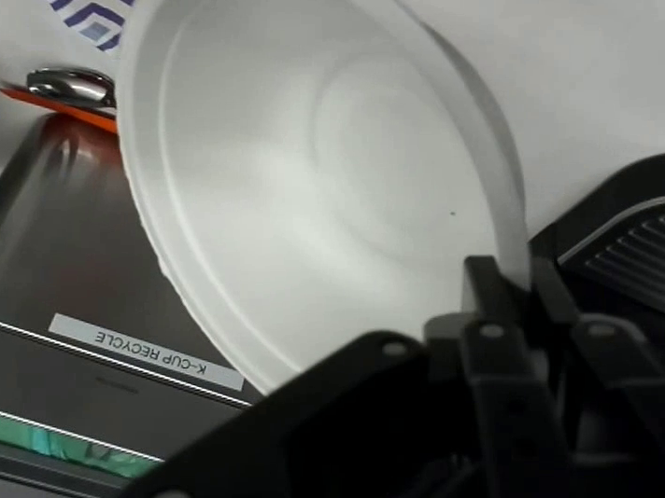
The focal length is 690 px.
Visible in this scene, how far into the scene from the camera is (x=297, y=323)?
238 millimetres

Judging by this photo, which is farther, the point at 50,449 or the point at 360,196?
the point at 50,449

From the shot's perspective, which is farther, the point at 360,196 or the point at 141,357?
the point at 141,357

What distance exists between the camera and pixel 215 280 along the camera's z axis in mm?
237

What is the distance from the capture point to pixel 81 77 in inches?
17.49

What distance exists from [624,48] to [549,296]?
28.3 cm

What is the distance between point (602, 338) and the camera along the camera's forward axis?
0.122 m

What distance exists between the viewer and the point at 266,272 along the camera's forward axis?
241mm

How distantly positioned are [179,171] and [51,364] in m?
0.229

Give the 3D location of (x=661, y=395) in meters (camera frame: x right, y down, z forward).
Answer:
(0.048, 0.022, 0.098)

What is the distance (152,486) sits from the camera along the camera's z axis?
9.1 cm

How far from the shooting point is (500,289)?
148 mm

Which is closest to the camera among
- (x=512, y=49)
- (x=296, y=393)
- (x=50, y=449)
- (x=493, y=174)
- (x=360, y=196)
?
(x=296, y=393)

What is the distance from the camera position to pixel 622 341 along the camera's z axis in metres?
0.122

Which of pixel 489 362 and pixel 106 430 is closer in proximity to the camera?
pixel 489 362

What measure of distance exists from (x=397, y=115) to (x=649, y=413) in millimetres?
133

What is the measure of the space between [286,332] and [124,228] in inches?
10.23

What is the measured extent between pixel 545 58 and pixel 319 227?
0.216 m

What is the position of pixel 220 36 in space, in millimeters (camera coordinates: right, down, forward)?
(-32, -61, 197)

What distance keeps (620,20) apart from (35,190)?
36.9 centimetres

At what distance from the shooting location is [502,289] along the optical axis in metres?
0.148

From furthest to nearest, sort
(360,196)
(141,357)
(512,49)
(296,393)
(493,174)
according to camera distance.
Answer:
(141,357) → (512,49) → (360,196) → (493,174) → (296,393)

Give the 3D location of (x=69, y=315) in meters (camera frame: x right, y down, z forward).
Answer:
(-0.154, 0.039, 0.417)
